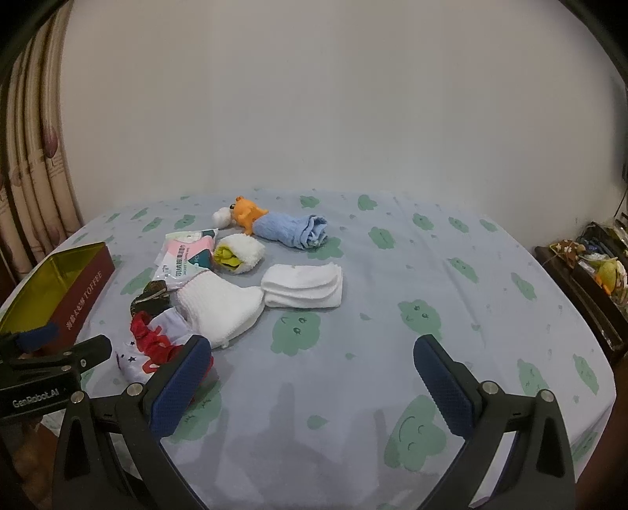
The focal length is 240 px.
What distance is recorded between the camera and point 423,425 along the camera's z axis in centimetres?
14.0

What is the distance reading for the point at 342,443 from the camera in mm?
136

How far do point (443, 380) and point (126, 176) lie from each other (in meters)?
0.860

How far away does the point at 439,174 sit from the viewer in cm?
52.1

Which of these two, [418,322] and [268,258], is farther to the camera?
[268,258]

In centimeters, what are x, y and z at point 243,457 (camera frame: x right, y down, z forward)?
(-4.8, 13.2, 12.4)

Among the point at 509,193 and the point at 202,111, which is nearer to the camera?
the point at 202,111

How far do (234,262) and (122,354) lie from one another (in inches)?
6.99

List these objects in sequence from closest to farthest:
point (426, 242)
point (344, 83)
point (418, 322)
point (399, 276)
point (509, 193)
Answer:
1. point (418, 322)
2. point (399, 276)
3. point (426, 242)
4. point (344, 83)
5. point (509, 193)

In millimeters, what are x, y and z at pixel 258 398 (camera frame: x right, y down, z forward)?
(-42, 103, 166)

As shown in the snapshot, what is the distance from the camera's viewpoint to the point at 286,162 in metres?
0.542

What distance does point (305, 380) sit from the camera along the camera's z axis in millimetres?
182

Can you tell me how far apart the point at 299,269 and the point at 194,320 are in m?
0.121

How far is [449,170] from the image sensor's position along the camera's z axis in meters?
0.513

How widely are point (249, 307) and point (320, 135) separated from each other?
1.466 ft

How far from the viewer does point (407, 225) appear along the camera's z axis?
0.428 metres

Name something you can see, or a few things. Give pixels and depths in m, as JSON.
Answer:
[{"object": "orange toy", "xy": [247, 210], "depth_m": 0.377}, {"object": "blue rolled towel", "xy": [291, 230], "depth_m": 0.347}]

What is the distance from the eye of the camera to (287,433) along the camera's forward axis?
0.142 m
